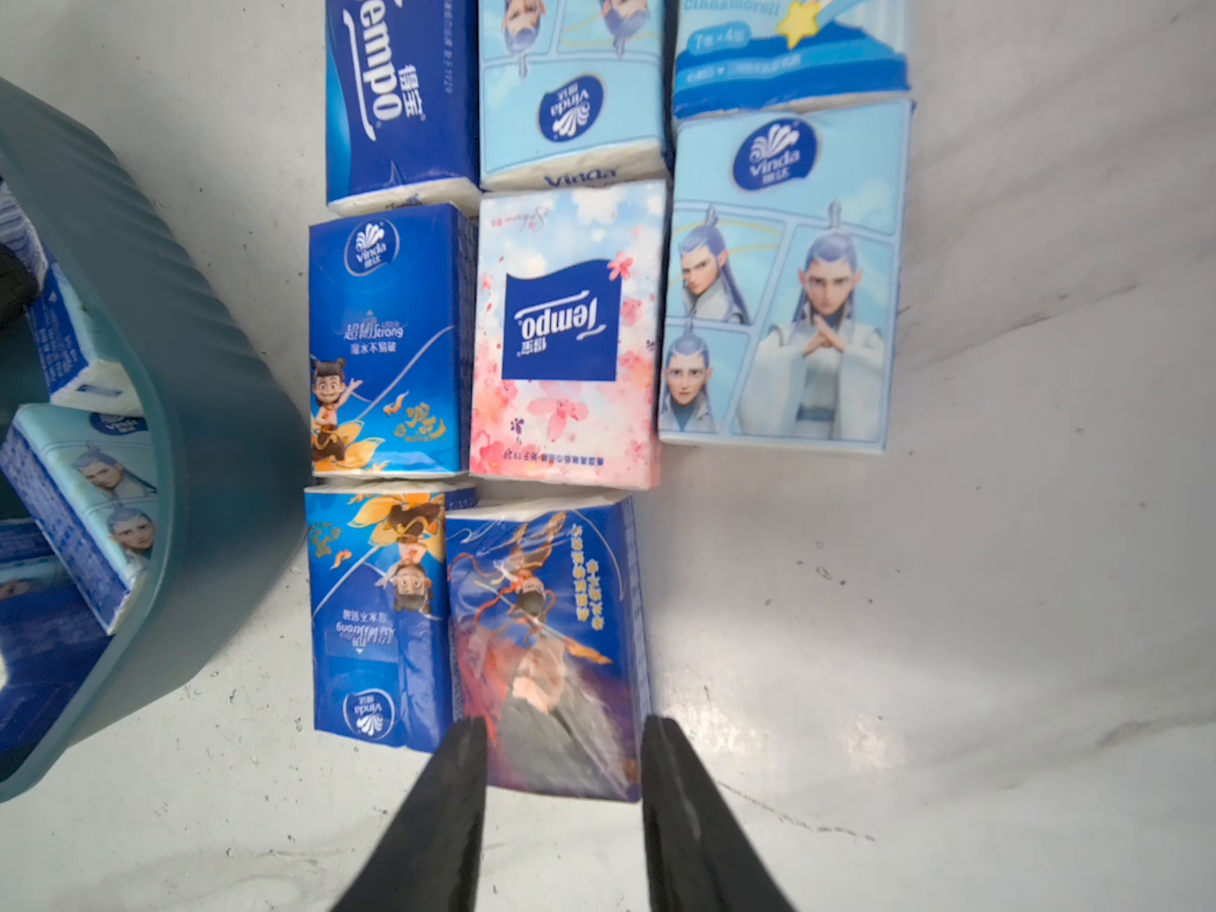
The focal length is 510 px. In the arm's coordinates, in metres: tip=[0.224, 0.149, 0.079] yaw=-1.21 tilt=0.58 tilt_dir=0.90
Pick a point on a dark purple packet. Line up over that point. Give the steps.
Dark purple packet: at (549, 630)
Going straight down, the gripper lands at: (611, 670)
Gap right in the image ≈ -0.016 m
Gap up in the image ≈ 0.008 m
Image right, in the arm's axes = (cos(yaw), sin(yaw)) = (cos(-1.21), sin(-1.21)) = (0.353, -0.936)
Image up, in the arm's axes = (-sin(yaw), cos(yaw)) = (0.936, 0.353)
Move = gap right × image right + gap up × image up = -0.016 × (0.353, -0.936) + 0.008 × (0.936, 0.353) = (0.002, 0.018) m
Target = tip + move = (0.224, 0.149) + (0.002, 0.018) = (0.226, 0.167) m
Distance to move = √(0.002² + 0.018²) = 0.018 m
Lined up before the move (within 0.02 m)? 0.018 < 0.02, so yes
